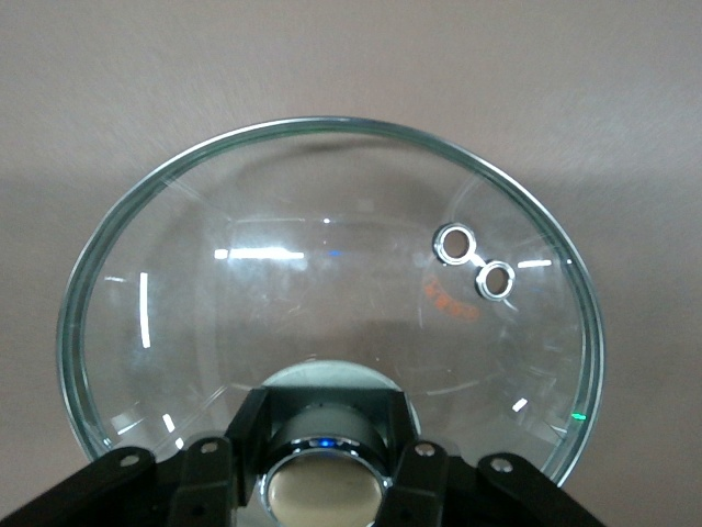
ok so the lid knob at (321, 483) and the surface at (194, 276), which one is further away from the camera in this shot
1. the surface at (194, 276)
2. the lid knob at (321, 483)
1
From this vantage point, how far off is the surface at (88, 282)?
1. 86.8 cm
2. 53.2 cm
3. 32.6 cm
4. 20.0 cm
4
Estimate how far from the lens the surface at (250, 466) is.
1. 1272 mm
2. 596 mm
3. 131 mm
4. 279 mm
3
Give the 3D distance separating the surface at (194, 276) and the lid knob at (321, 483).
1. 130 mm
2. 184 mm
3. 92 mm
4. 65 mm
1
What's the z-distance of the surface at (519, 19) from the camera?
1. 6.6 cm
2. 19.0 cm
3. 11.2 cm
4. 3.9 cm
2
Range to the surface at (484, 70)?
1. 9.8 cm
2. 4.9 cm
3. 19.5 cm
3
